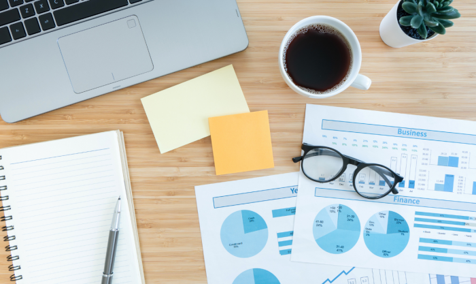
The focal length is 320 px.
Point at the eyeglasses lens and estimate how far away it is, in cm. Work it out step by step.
Location: (322, 164)
Endpoints: (302, 164), (343, 163)
Apparent span = √((343 - 302)² + (164 - 163)²) = 41 px
Real span ≈ 5.2 cm
Distance = focal length × real span / apparent span = 320 × 5.2 / 41 = 40.6 cm
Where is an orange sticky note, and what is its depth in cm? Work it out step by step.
Location: (241, 142)
Endpoints: (213, 147), (270, 137)
Apparent span = √((270 - 213)² + (147 - 137)²) = 58 px
Real span ≈ 7.4 cm
Distance = focal length × real span / apparent span = 320 × 7.4 / 58 = 40.8 cm
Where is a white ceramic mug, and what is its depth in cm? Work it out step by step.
Location: (354, 49)
Endpoints: (288, 30), (370, 84)
Apparent span = √((370 - 288)² + (84 - 30)²) = 98 px
Real span ≈ 10.9 cm
Distance = focal length × real span / apparent span = 320 × 10.9 / 98 = 35.6 cm
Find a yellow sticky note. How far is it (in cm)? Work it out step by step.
Location: (193, 107)
Endpoints: (152, 129), (238, 83)
Apparent span = √((238 - 152)² + (129 - 83)²) = 98 px
Real span ≈ 12.2 cm
Distance = focal length × real span / apparent span = 320 × 12.2 / 98 = 39.8 cm
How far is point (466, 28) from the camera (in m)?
0.406
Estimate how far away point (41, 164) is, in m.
0.393
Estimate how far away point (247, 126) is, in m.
0.401
